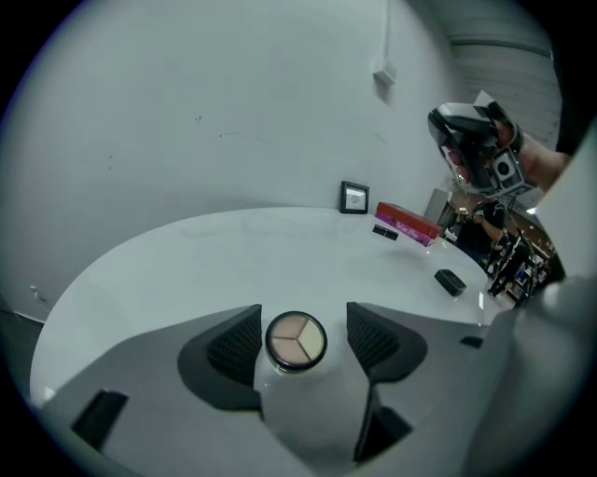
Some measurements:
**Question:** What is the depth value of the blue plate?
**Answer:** Not in the image.

**Question:** Give me the depth of the round compact.
**Answer:** Approx. 83 mm.

